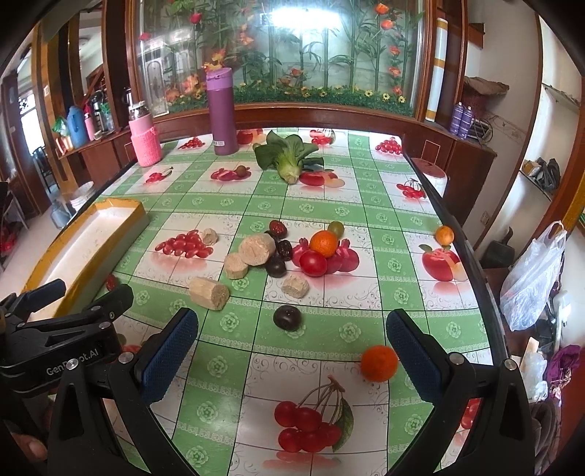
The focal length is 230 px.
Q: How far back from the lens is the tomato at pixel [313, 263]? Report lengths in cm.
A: 25.1 centimeters
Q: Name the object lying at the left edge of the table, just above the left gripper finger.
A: A white tray with yellowish sides
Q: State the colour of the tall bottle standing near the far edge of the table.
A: The tall bottle is purple.
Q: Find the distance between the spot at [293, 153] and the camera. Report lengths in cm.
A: 40.7 centimeters
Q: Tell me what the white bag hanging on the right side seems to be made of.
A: Thin plastic
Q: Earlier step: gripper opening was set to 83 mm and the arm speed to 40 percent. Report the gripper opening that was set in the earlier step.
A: 83 mm
